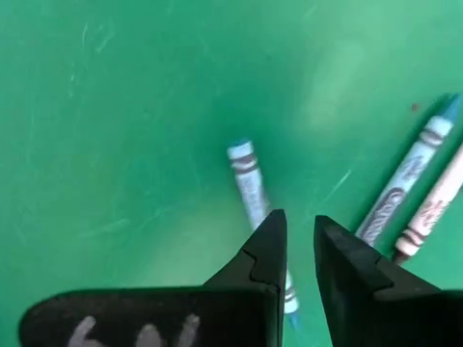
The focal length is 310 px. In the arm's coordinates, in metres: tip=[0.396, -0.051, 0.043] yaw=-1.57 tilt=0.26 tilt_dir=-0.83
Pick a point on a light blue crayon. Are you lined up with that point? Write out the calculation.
Light blue crayon: pixel (250, 183)
Spot straight below the gripper: (295, 213)
Gap right in the picture: about -0.018 m
Gap up in the picture: about 0.013 m
Picture right, in the arm's axes = (cos(yaw), sin(yaw)) = (cos(-1.57), sin(-1.57)) = (0.001, -1.000)
Picture up, in the arm's axes = (-sin(yaw), cos(yaw)) = (1.000, 0.001)
Move = gap right * picture right + gap up * picture up = -0.018 * (0.001, -1.000) + 0.013 * (1.000, 0.001) = (0.013, 0.018) m
New position = tip + move = (0.396, -0.051) + (0.013, 0.018) = (0.409, -0.033) m
Distance to move = sqrt(0.013^2 + 0.018^2) = 0.022 m
Lined up (within 0.02 m)? 0.022 >= 0.02, so no
